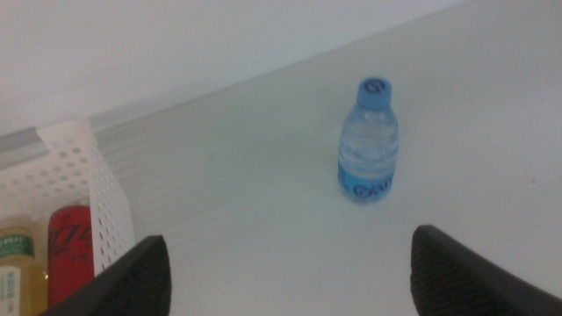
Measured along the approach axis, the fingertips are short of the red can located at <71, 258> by 24.5 cm.
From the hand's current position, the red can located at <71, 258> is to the left.
